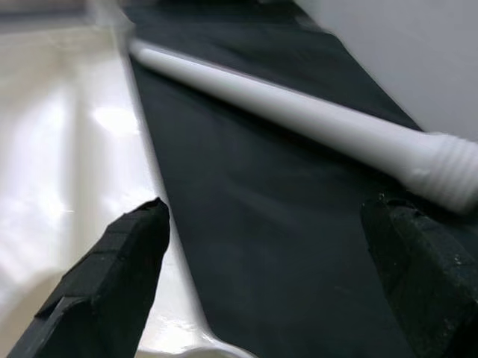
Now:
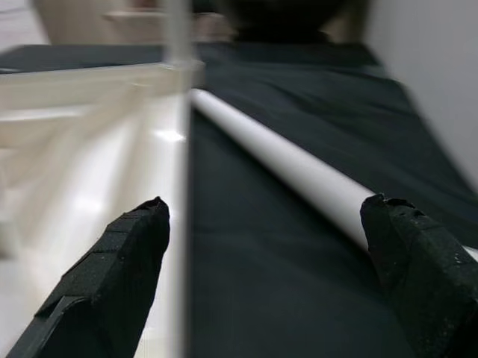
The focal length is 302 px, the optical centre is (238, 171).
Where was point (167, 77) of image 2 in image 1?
[94, 37]
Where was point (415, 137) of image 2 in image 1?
[355, 79]
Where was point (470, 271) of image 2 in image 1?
on the gripper
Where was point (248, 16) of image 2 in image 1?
out of view
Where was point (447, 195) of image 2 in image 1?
hidden
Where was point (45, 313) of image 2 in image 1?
on the gripper
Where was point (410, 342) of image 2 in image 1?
on the gripper
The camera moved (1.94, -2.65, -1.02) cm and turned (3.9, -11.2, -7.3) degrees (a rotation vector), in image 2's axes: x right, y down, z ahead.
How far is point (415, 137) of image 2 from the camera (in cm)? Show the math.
Same point in image 1: (355, 79)
Lens distortion: small
With the camera's turn undone = (355, 79) rotated by (-3.9, 11.2, 7.3) degrees = (437, 113)
Parallax in y = 113 − 137 = -24 px
Pixels from centre = 113 − 171 = -58 px
Depth = (focal length × move down − pixels from centre × move ahead) ÷ parallax = (302 × (-2.65) − (-58) × (-1.02)) ÷ (-24) = (-800.3 − 59.16) ÷ (-24) = -859.46 ÷ (-24) = 35.8 cm
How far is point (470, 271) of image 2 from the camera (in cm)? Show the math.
Same point in image 1: it moves with the camera, so can't triangulate
Estimated depth ≈ 6.2 cm
